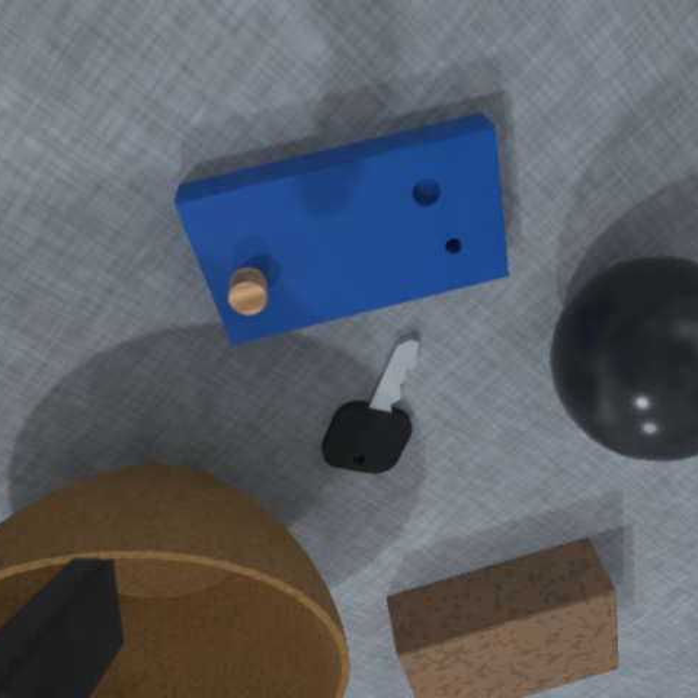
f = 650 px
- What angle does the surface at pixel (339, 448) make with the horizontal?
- 0 deg
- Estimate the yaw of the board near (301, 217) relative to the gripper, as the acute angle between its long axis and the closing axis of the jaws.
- 9 deg
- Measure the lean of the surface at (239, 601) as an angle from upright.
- 37 deg
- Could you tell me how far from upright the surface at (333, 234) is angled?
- 90 deg
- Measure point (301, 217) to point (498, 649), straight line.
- 188 mm
